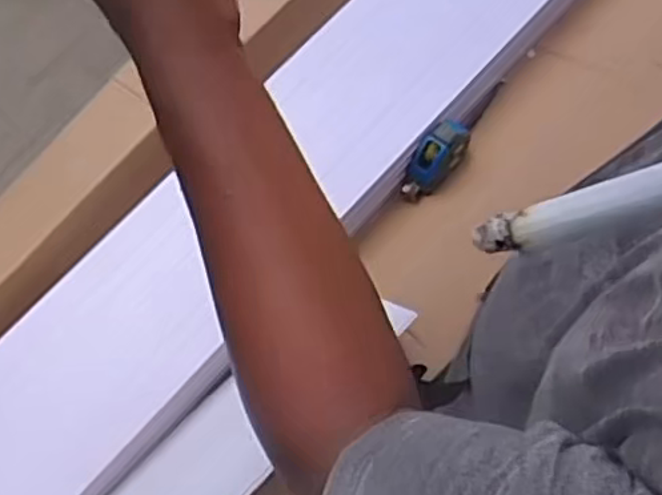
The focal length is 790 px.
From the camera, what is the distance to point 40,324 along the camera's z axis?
38.84 inches

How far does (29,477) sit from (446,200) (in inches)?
25.32

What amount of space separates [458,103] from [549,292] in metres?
0.698

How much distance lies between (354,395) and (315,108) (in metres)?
0.681

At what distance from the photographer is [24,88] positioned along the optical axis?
175.8cm

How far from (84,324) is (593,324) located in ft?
2.615

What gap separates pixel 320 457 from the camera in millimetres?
412

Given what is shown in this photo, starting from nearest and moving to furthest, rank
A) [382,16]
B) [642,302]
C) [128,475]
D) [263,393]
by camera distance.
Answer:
[642,302] < [263,393] < [128,475] < [382,16]

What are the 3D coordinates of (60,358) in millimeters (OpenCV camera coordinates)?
(-339, 140, 989)

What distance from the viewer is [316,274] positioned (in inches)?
17.21

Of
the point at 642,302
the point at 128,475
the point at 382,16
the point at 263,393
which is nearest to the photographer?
the point at 642,302

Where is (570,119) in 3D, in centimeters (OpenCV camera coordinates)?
(33.8, -18.1, 112.2)

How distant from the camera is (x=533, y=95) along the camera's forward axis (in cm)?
114.6

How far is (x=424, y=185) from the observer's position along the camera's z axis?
3.595 feet

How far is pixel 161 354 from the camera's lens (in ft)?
3.326

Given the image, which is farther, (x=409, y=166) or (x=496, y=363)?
(x=409, y=166)

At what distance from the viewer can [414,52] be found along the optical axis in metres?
1.090

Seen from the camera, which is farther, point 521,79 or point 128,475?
point 521,79

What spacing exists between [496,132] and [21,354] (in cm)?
70.3

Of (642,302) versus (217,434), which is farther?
(217,434)

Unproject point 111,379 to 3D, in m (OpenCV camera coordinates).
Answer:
(-0.279, 0.168, 1.000)

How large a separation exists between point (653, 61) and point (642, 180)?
113.4cm

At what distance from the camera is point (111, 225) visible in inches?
39.41
